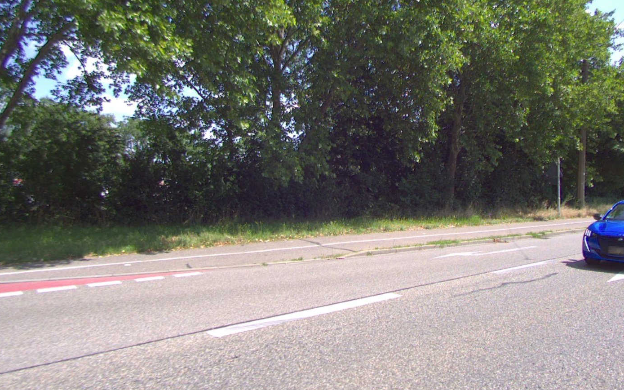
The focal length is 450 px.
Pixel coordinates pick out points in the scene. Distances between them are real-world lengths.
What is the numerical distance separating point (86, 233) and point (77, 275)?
4.76m

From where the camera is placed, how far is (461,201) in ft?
86.7

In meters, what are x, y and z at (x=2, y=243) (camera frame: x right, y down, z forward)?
(-7.18, 1.08, 10.47)

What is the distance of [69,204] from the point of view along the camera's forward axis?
54.1 feet

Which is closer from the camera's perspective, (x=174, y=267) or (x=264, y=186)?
(x=174, y=267)

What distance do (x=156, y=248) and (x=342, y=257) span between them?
4553mm

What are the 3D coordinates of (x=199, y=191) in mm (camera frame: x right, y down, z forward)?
(-4410, -147, 17604)

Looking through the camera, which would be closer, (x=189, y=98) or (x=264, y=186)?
(x=264, y=186)

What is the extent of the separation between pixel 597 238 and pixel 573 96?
18283mm

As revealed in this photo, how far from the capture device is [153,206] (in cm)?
1689

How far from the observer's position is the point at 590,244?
9568 millimetres

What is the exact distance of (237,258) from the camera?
33.4 ft

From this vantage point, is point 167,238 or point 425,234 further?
point 425,234

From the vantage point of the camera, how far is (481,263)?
31.8ft

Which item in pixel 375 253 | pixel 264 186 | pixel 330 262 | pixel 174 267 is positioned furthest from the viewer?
pixel 264 186

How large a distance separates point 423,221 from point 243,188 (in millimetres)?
7872

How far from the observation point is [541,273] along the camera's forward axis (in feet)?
27.7

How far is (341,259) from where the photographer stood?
10.4 metres

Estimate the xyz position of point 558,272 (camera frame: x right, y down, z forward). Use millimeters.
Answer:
(4750, 1436, 8523)

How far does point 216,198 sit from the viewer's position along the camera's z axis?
17859mm

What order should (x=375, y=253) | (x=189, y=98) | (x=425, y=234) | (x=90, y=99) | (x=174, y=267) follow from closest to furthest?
(x=174, y=267) < (x=375, y=253) < (x=425, y=234) < (x=90, y=99) < (x=189, y=98)

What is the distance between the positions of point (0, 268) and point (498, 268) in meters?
9.60

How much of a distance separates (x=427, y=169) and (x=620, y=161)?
21883 mm
